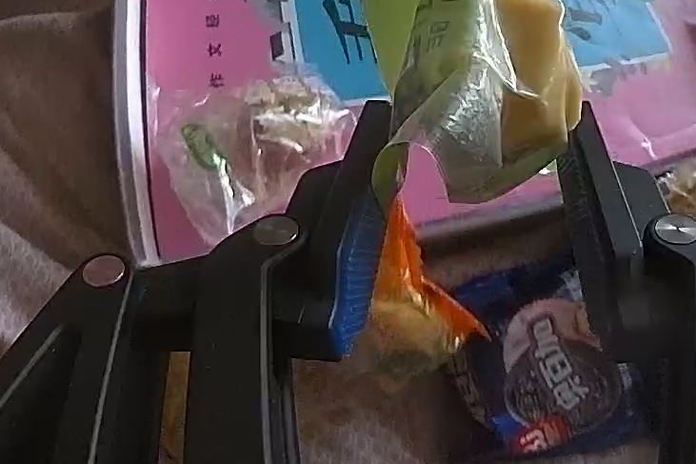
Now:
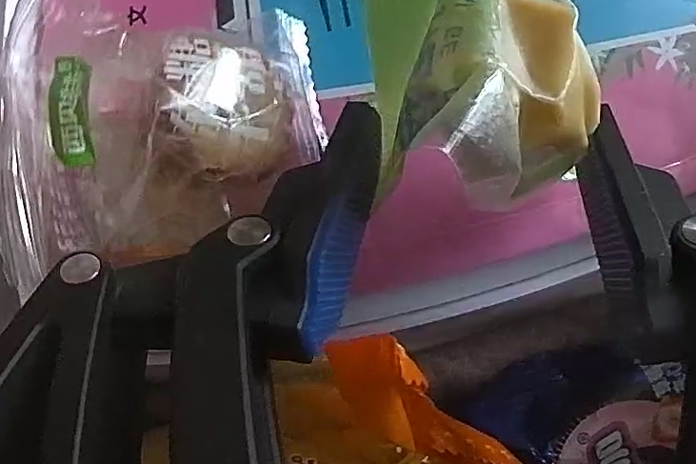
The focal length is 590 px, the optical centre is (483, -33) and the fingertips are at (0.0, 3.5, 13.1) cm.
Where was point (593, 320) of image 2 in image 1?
[536, 254]
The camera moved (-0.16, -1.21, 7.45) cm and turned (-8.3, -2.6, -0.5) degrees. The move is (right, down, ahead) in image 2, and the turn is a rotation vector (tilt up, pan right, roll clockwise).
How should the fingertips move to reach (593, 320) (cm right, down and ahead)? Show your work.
Match in image 1: (536, 254)
Lens distortion: too large to triangulate
Estimated depth ≈ 11.6 cm
Right of the camera ≈ 2.5 cm
Down from the camera ≈ 8.1 cm
From the fingertips = (right, down, depth) - fingertips = (2.5, 8.1, 11.6) - (0.0, 3.5, 13.1) = (2.5, 4.6, -1.5) cm
Between the fingers? no
